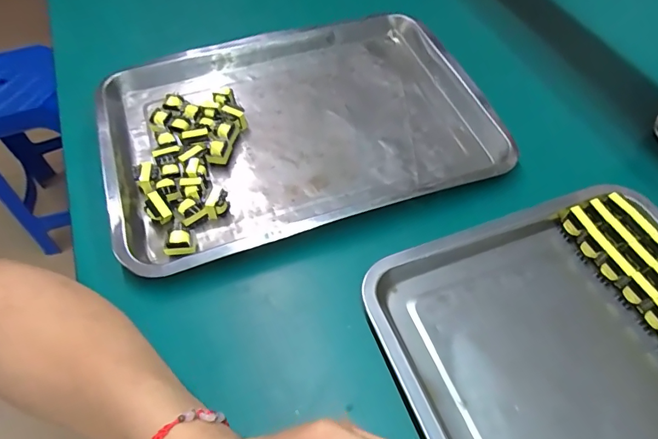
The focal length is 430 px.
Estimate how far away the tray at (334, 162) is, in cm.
45.2
